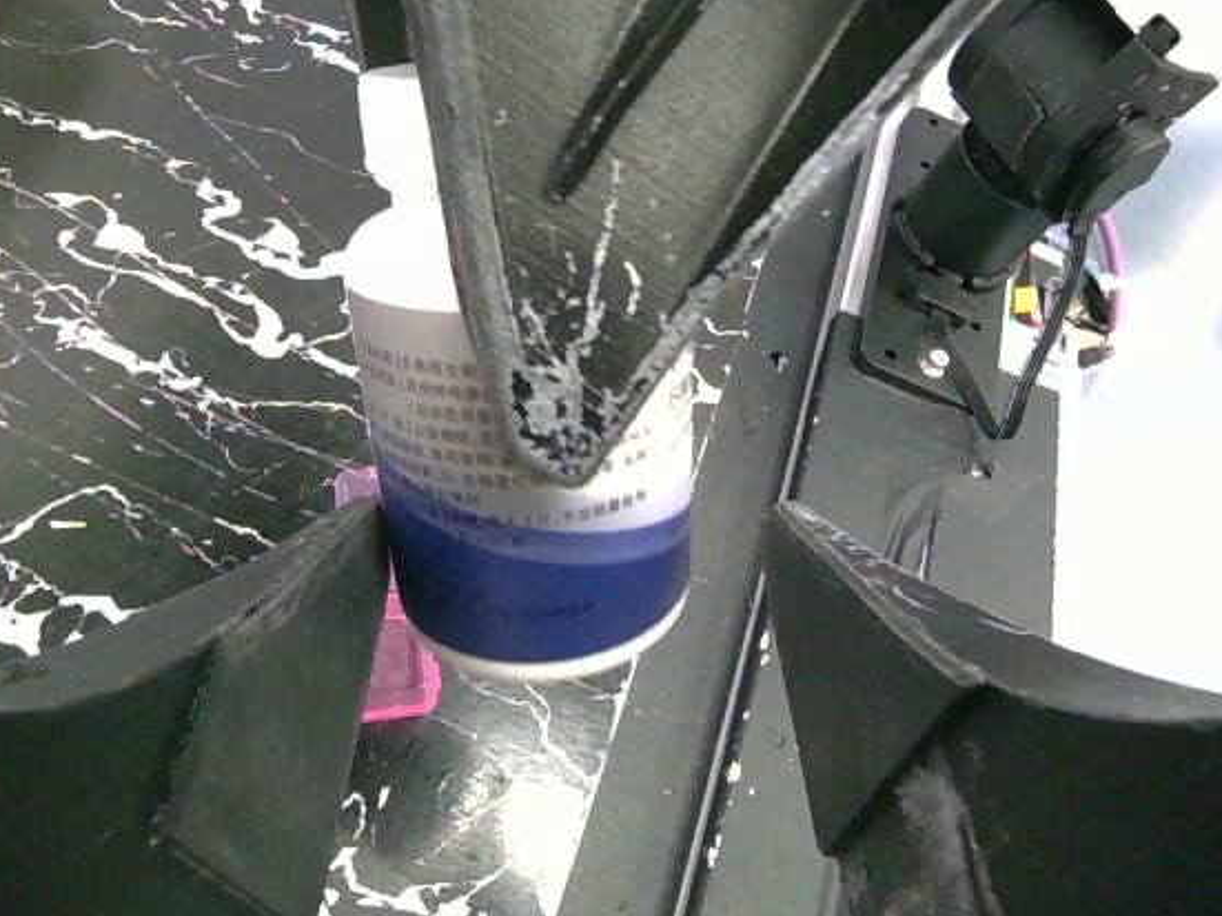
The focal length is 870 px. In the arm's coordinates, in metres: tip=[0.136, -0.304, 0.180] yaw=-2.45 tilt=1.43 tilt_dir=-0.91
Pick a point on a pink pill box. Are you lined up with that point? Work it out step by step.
Pink pill box: at (402, 690)
Spot straight below the gripper: (575, 523)
Error right in the picture: about -0.023 m
Error up in the picture: about 0.009 m (measured parallel to the ground, though from here the point appears below the landing spot)
Picture right, in the arm's axes = (cos(yaw), sin(yaw)) = (cos(-2.45), sin(-2.45)) = (-0.770, -0.638)
Picture up, in the arm's axes = (-sin(yaw), cos(yaw)) = (0.638, -0.770)
Move = error right * picture right + error up * picture up = -0.023 * (-0.770, -0.638) + 0.009 * (0.638, -0.770) = (0.023, 0.008) m
New position = tip + move = (0.136, -0.304) + (0.023, 0.008) = (0.159, -0.296) m
Length of the move = sqrt(0.023^2 + 0.008^2) = 0.024 m
Lined up (within 0.02 m)? 0.024 >= 0.02, so no
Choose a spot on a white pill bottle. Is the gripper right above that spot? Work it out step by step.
White pill bottle: at (531, 579)
Spot straight below the gripper: (575, 523)
Error right in the picture: about -0.010 m
Error up in the picture: about -0.019 m
Picture right, in the arm's axes = (cos(yaw), sin(yaw)) = (cos(-2.45), sin(-2.45)) = (-0.770, -0.638)
Picture up, in the arm's axes = (-sin(yaw), cos(yaw)) = (0.638, -0.770)
Move = error right * picture right + error up * picture up = -0.010 * (-0.770, -0.638) + (-0.019) * (0.638, -0.770) = (-0.004, 0.021) m
New position = tip + move = (0.136, -0.304) + (-0.004, 0.021) = (0.132, -0.283) m
Length of the move = sqrt((-0.004)^2 + 0.021^2) = 0.021 m
Lined up (within 0.02 m)? 0.021 >= 0.02, so no
